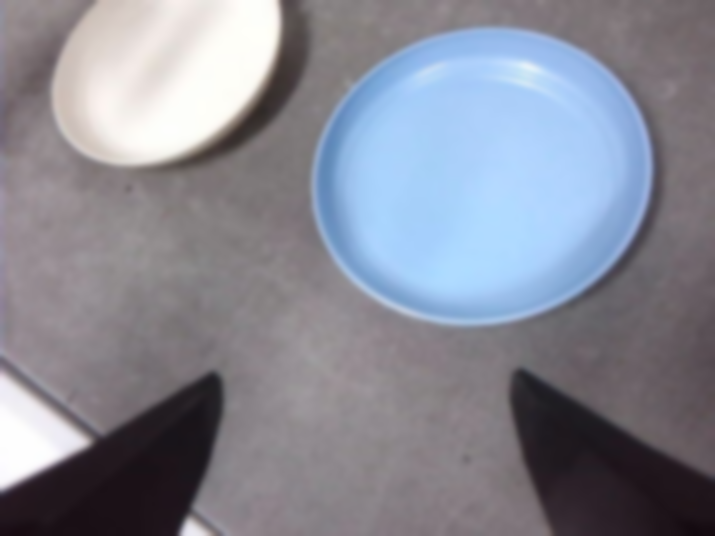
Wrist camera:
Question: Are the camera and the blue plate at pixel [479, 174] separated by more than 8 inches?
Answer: yep

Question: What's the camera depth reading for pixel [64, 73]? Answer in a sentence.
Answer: In this image, the depth of pixel [64, 73] is roughly 16.3 inches.

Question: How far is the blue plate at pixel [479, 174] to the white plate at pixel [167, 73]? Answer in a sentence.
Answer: The straight-line distance between the blue plate at pixel [479, 174] and the white plate at pixel [167, 73] is 10.8 inches.

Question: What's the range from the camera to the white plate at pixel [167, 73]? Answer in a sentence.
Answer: The distance between the lens and the white plate at pixel [167, 73] is 16.4 inches.

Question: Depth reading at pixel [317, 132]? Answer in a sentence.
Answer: Pixel [317, 132] has a depth from the camera of 14.5 inches.

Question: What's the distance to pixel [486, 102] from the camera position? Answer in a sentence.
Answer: From the viewpoint of this photo, pixel [486, 102] is 13.3 inches away.

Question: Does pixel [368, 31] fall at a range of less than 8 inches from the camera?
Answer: nope

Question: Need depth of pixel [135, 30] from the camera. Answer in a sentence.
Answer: Along the camera's viewing axis, pixel [135, 30] is 17.2 inches out.

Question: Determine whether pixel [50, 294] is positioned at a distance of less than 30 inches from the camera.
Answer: yep

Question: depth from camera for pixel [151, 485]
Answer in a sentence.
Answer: The estimated depth of pixel [151, 485] from the camera is 3.5 inches.

